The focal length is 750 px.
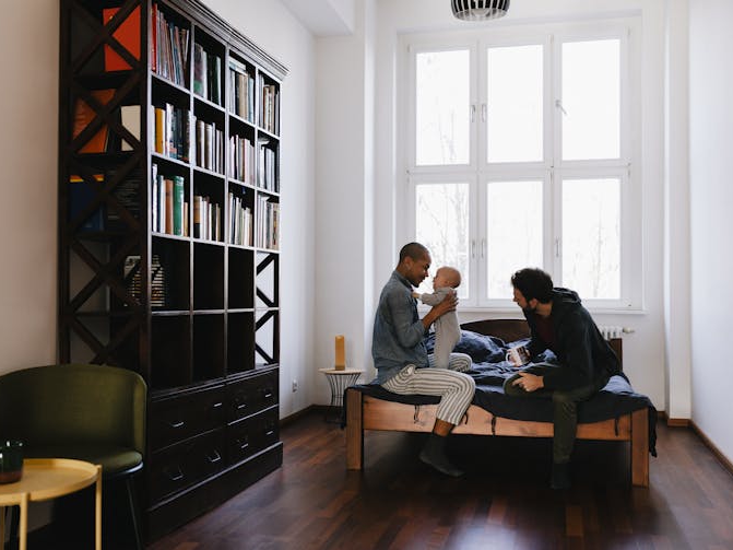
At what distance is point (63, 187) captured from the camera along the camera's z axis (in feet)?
10.4

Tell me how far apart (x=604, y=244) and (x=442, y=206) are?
1.42 m

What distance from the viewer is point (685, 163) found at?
5820 mm

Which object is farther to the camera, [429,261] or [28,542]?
[429,261]

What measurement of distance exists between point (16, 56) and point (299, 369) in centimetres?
355

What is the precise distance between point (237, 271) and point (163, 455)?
1293mm

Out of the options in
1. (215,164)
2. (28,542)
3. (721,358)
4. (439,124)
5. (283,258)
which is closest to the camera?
(28,542)

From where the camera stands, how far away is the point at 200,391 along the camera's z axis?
3542mm

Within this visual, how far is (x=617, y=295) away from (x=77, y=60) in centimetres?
469

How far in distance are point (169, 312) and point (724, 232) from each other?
3209 mm

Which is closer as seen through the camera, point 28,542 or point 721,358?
point 28,542

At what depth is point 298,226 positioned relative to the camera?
6.01m

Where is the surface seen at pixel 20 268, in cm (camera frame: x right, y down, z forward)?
(-136, -3, 297)

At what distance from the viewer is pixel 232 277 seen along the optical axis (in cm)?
426

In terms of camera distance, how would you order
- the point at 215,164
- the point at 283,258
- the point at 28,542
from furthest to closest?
the point at 283,258, the point at 215,164, the point at 28,542

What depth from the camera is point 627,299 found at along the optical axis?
6.26 meters

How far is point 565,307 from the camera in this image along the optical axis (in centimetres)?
398

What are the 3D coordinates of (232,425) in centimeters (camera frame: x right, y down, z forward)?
(-69, 77, 387)

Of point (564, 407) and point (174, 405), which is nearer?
point (174, 405)

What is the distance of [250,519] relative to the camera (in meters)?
3.39

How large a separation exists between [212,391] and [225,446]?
32 centimetres

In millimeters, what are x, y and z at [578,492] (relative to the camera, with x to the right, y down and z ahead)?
(1086, 1114, 3860)

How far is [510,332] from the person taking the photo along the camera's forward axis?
6.20 meters
